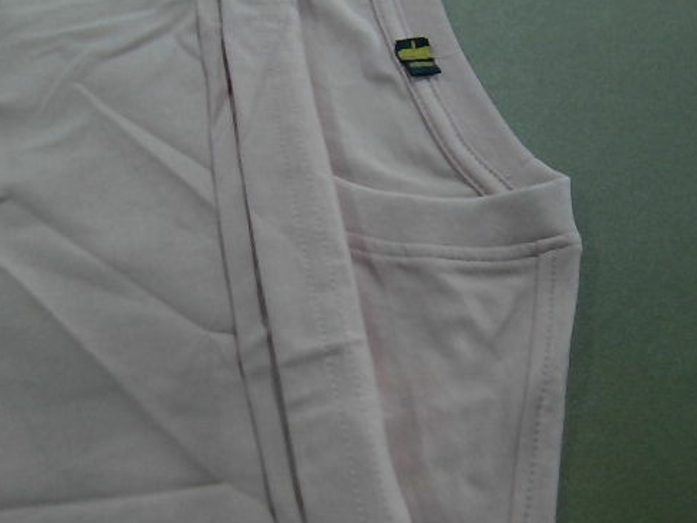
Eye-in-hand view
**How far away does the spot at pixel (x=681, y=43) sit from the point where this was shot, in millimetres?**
234

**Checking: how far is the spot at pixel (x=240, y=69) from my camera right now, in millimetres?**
218

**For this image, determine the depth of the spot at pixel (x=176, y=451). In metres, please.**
0.169

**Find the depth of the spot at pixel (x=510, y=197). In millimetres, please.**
204

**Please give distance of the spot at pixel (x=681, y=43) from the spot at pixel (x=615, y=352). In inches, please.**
4.7

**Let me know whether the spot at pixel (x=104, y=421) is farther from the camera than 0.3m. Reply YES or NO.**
NO

